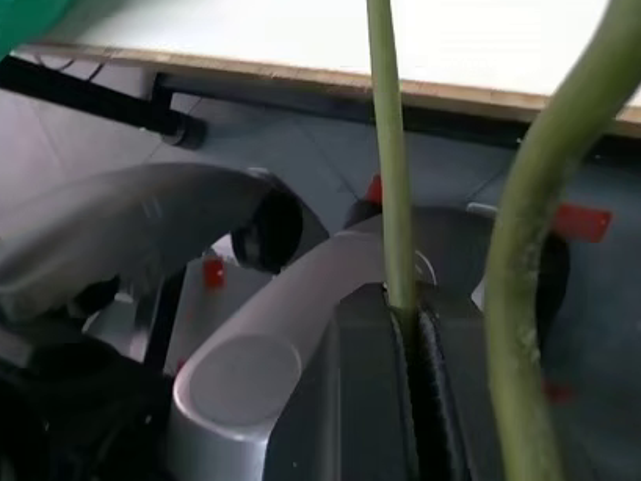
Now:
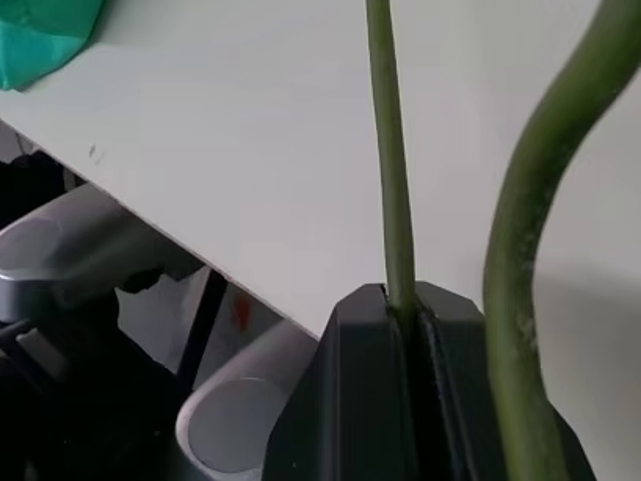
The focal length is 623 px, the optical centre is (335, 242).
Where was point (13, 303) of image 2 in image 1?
out of view
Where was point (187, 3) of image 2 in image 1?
out of view
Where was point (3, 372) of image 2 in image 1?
out of view
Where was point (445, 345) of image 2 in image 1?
on the gripper
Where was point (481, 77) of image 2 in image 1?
out of view
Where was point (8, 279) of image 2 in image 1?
out of view
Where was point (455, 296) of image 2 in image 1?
on the gripper
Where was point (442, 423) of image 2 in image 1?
on the gripper
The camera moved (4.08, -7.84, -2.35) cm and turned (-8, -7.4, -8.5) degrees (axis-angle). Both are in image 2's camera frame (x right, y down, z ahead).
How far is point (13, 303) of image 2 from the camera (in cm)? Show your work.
Match in image 1: out of view, so can't triangulate
Estimated depth ~ 42.1 cm
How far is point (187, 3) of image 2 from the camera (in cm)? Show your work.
Match in image 1: out of view, so can't triangulate
Estimated depth ~ 18.3 cm
